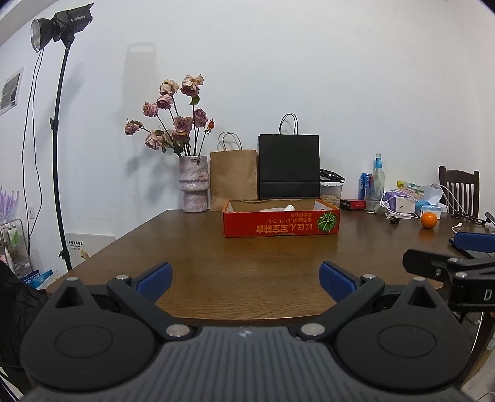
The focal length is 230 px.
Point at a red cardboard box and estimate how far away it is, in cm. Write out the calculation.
Location: (313, 216)
Edge pixels: (223, 219), (339, 216)
Span in the image = sqrt((339 - 223)^2 + (219 - 216)^2) = 116 px
Physical span: about 32.1 cm
Depth = focal length * physical span / span in the image = 230 * 32.1 / 116 = 63.6 cm
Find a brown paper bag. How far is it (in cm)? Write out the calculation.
Location: (232, 169)
Edge pixels: (210, 171), (256, 171)
Span in the image = 256 - 210 = 46 px
Physical span: about 20.7 cm
Depth = focal length * physical span / span in the image = 230 * 20.7 / 46 = 103.5 cm
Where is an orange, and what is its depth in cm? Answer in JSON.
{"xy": [428, 218], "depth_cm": 59.9}
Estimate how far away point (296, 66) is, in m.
0.94
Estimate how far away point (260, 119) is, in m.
0.99
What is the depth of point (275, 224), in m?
0.61
